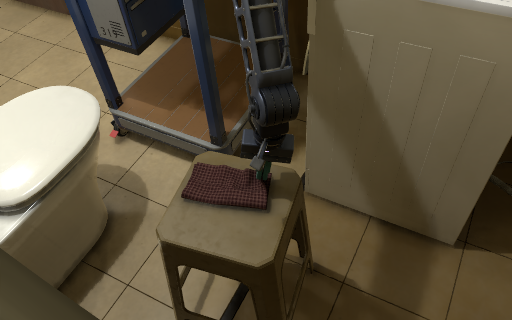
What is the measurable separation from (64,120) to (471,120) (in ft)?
3.67

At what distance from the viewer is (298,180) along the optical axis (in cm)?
106.2

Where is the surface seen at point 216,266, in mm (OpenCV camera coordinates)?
(-86, 233, 973)

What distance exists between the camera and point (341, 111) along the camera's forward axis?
127.1 cm

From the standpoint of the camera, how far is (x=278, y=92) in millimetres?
833

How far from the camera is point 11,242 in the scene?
3.733ft

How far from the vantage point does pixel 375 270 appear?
56.48 inches

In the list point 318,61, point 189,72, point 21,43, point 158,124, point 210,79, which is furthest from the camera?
point 21,43

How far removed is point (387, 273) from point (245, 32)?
1.27m

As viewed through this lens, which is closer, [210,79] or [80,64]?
[210,79]

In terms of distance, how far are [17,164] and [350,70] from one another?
0.93 meters

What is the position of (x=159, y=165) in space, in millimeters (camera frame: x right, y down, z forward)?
(-389, 22, 1791)

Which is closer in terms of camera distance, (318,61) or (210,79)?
(318,61)

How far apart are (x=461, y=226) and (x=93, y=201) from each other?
1183mm

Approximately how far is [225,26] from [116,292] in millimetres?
1315

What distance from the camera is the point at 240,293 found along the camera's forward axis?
140.6 centimetres

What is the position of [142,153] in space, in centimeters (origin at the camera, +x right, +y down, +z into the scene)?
(-47.0, -2.7, 184.0)

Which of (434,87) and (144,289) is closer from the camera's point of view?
(434,87)

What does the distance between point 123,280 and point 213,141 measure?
1.843 feet

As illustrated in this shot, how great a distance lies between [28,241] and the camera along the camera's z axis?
1.21m

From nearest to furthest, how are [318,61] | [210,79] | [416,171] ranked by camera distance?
[318,61], [416,171], [210,79]

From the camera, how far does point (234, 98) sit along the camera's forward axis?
1.78 metres

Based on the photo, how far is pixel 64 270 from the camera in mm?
1458
